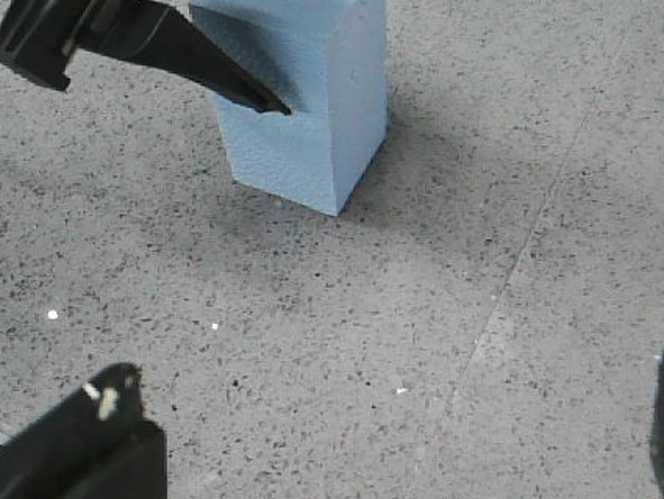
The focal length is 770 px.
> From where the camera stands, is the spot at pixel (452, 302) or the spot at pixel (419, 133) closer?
The spot at pixel (452, 302).
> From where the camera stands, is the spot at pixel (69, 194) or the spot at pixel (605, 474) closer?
The spot at pixel (605, 474).
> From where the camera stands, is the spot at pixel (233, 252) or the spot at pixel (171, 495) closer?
The spot at pixel (171, 495).
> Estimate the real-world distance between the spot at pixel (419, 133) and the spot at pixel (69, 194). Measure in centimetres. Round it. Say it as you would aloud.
Eighteen centimetres.
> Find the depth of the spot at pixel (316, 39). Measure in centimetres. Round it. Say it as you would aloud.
Twenty-nine centimetres.
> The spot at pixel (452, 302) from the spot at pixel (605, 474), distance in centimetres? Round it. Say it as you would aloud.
Ten centimetres.
